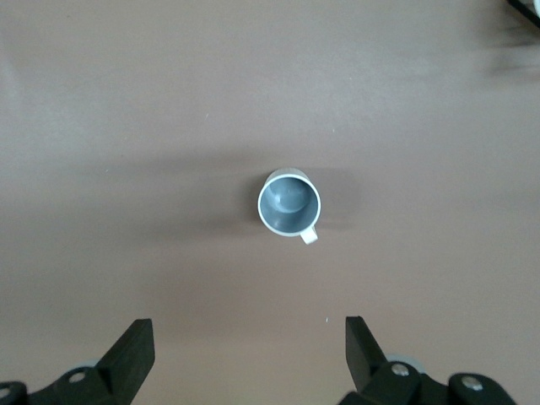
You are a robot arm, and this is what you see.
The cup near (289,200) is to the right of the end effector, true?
Yes
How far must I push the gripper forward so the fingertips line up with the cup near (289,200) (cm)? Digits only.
35.6
